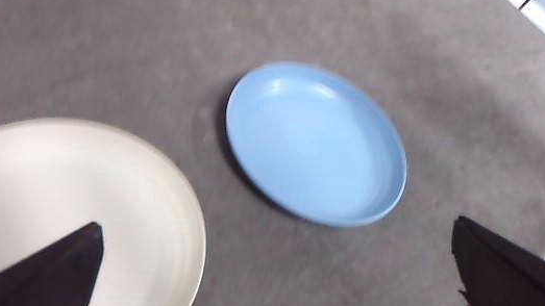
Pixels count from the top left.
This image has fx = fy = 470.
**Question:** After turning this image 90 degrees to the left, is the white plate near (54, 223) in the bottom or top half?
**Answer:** bottom

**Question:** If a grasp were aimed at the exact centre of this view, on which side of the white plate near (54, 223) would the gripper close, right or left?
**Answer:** right

